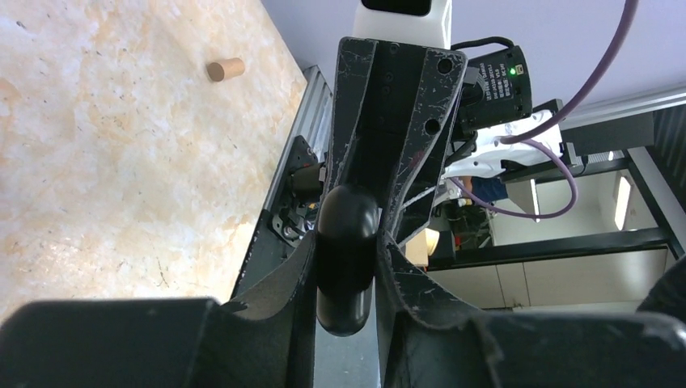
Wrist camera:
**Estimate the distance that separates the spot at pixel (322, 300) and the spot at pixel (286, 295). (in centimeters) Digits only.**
5.4

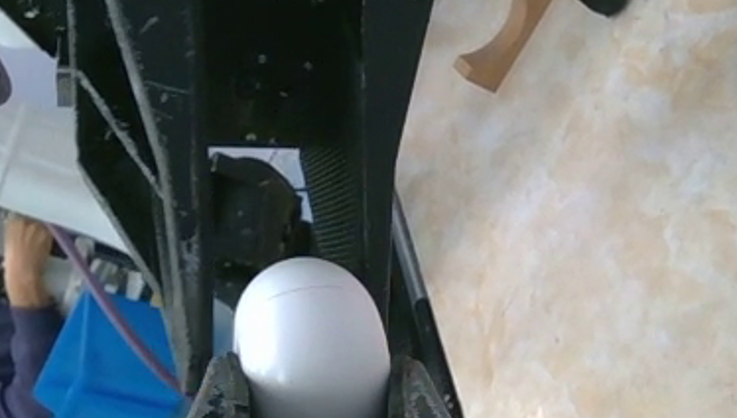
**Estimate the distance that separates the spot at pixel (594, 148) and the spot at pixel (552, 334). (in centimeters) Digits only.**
10.0

